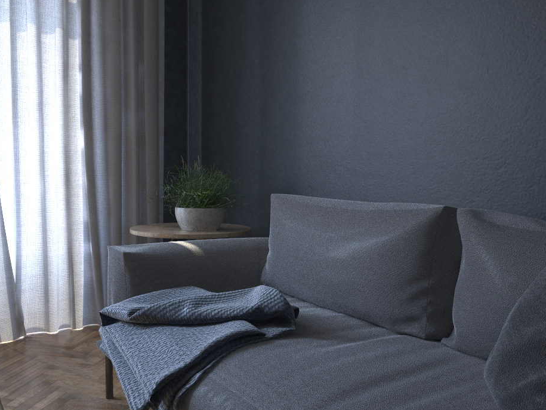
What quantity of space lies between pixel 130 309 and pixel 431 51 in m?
1.34

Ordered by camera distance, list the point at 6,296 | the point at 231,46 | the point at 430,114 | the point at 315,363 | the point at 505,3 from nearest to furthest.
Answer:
the point at 315,363
the point at 505,3
the point at 430,114
the point at 6,296
the point at 231,46

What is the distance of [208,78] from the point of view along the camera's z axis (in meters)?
3.23

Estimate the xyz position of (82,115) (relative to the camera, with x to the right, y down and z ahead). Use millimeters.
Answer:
(-1040, -490, 2891)

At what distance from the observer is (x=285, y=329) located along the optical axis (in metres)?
1.48

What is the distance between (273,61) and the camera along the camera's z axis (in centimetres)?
266

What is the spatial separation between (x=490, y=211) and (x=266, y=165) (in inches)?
57.2

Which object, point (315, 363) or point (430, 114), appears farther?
point (430, 114)

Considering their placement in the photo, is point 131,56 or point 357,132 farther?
point 131,56

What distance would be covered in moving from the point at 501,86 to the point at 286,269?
925 millimetres

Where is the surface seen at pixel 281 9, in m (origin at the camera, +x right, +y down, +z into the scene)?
(0.04, -0.95, 2.59)

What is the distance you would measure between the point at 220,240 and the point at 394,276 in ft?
2.85

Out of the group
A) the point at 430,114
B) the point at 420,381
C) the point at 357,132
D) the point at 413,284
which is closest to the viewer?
the point at 420,381

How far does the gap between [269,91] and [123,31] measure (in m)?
0.98

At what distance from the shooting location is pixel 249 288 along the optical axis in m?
1.72

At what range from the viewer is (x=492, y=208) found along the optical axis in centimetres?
168

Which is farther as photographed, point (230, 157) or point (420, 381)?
point (230, 157)

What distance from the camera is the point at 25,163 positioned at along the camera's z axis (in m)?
2.72

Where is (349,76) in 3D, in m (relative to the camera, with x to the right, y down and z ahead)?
(0.32, -0.53, 2.21)

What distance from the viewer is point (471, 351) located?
4.36ft

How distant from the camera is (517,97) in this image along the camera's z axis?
1.61m

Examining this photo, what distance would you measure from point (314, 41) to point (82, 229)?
1594 millimetres

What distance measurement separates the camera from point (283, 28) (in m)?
2.58
